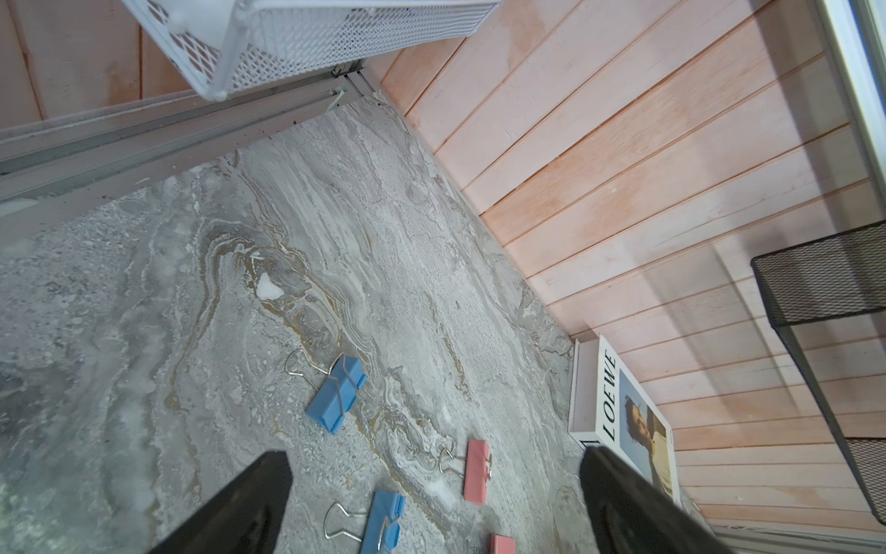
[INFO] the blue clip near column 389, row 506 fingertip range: 18 cm
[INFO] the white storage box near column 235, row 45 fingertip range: 15 cm
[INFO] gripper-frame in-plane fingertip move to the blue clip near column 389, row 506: 3 cm left; 16 cm down
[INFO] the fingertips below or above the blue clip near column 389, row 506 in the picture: above
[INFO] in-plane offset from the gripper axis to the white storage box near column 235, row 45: 7 cm left; 11 cm up
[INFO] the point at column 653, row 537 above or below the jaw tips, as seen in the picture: below
